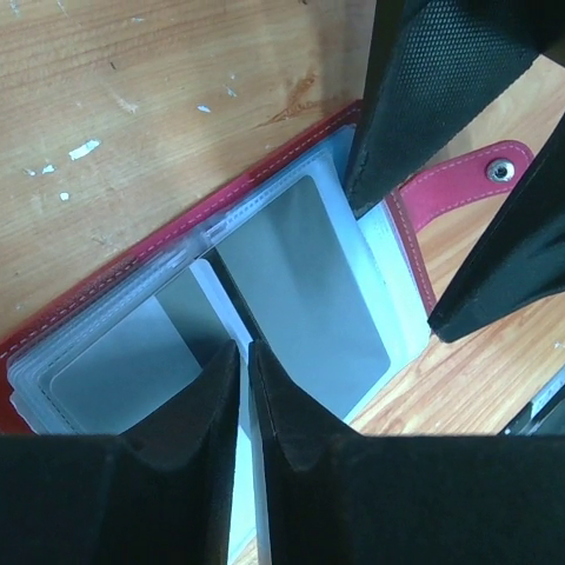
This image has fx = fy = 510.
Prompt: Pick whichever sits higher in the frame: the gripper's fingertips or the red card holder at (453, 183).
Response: The red card holder at (453, 183).

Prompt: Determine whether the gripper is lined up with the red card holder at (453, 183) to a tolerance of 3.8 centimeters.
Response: No

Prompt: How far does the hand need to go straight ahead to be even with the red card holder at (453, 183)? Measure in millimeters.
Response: Approx. 84 millimeters.

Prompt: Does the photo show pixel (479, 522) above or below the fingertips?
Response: Below.

